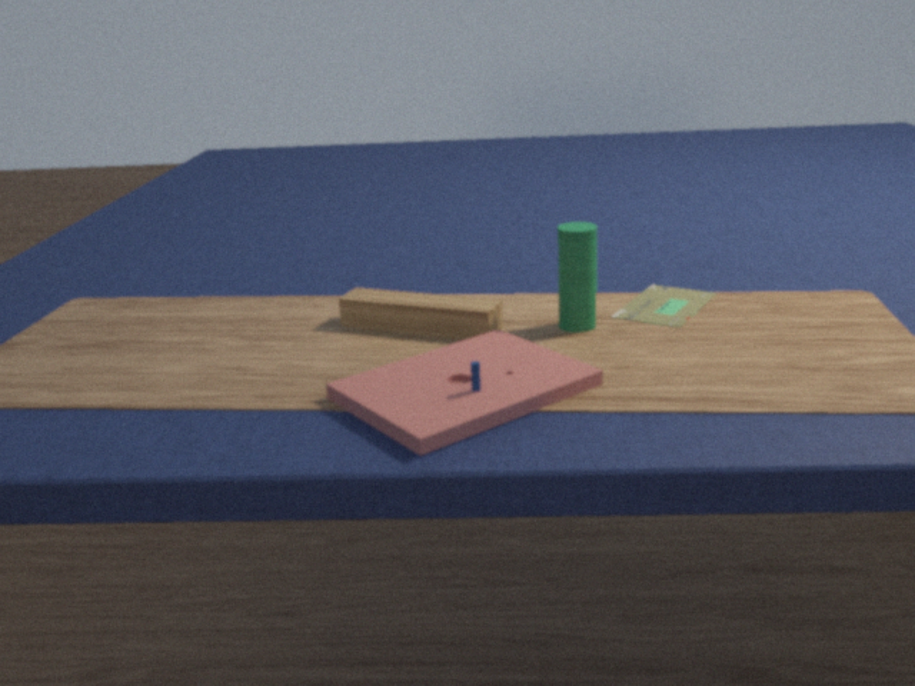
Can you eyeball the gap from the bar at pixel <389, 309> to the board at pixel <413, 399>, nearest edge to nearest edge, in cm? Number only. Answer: 0.6
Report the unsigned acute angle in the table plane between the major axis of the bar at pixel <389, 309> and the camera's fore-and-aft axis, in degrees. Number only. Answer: 66
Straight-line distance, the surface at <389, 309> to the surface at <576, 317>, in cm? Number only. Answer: 13.7
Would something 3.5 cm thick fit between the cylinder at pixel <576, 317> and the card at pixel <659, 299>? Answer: nope
